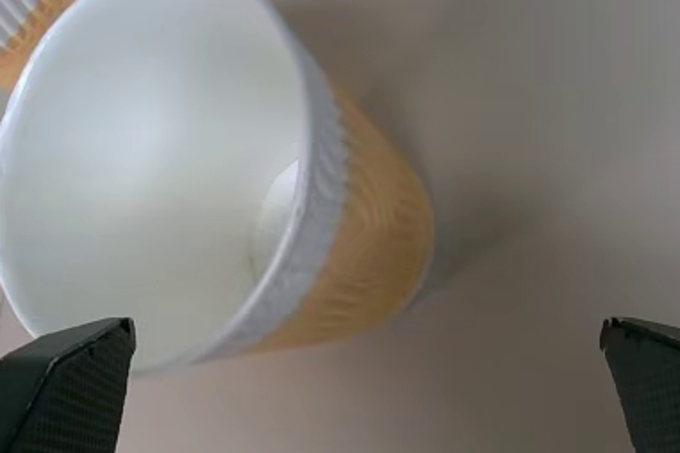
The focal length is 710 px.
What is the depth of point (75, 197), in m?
0.152
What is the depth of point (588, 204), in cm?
16.5
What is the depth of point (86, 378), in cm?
8.5
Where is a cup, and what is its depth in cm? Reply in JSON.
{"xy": [190, 186], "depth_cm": 17.3}
